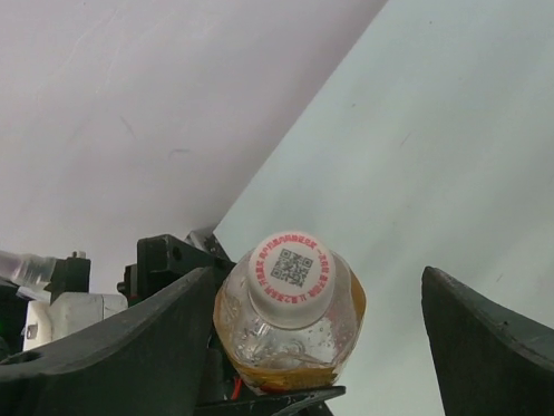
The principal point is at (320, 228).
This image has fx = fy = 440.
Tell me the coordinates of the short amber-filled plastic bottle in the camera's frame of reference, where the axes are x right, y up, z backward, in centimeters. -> -1.1, -2.9, -15.9
